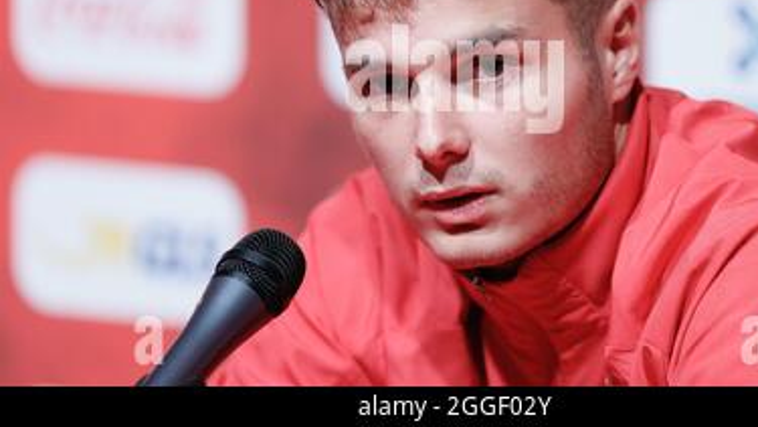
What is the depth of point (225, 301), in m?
4.007
